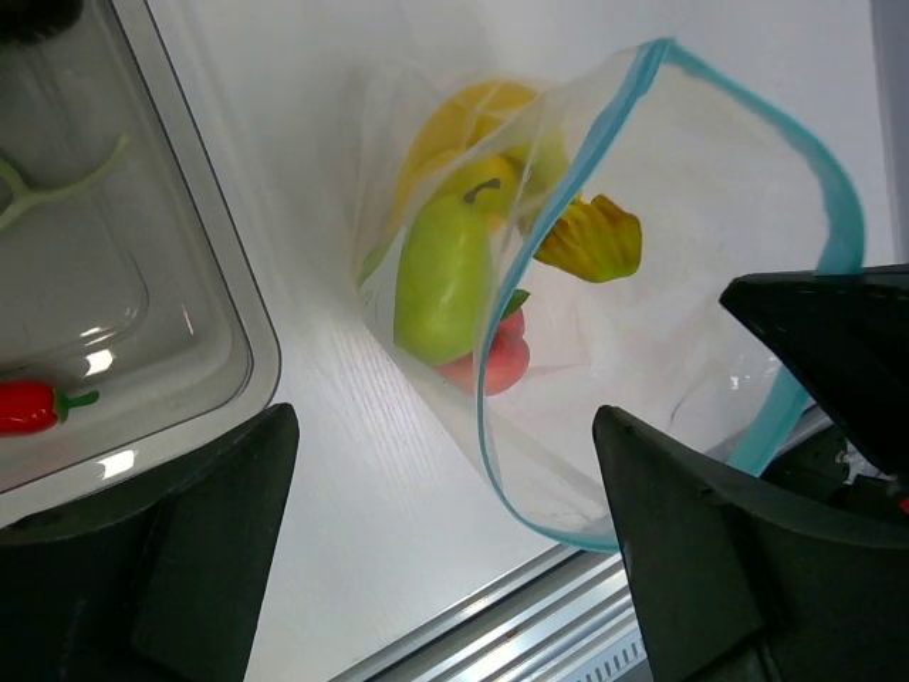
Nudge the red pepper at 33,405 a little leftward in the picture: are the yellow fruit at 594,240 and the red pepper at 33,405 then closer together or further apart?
Further apart.

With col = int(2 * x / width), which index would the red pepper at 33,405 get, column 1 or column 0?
Column 0.

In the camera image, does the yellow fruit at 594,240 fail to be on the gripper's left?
Yes.

